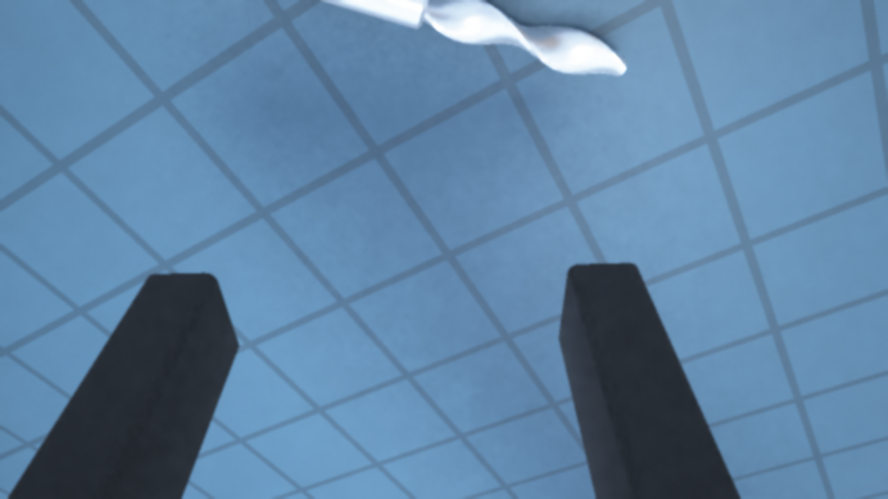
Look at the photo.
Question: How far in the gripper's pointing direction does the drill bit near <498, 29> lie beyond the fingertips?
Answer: Estimated 91 mm.

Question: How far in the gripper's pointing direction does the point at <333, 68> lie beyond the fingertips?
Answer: Estimated 102 mm.

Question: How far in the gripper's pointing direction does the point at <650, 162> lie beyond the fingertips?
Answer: Estimated 98 mm.

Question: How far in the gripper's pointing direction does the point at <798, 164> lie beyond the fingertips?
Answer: Estimated 97 mm.

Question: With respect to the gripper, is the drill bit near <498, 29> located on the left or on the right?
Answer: I'm going with right.

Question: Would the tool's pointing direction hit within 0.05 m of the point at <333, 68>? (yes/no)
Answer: yes

